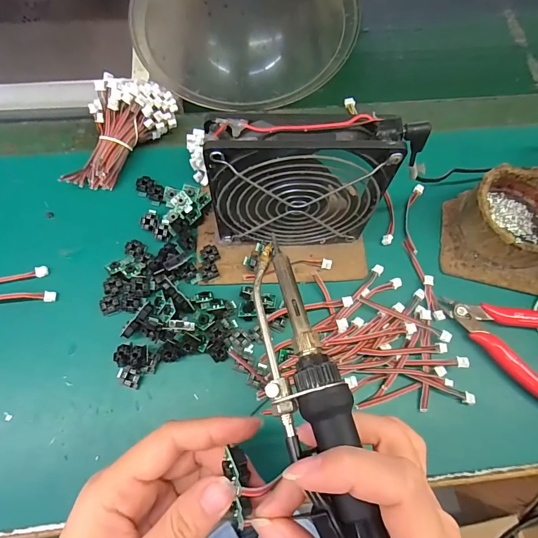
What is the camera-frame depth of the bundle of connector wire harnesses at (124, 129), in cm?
32.7
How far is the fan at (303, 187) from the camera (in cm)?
26.0
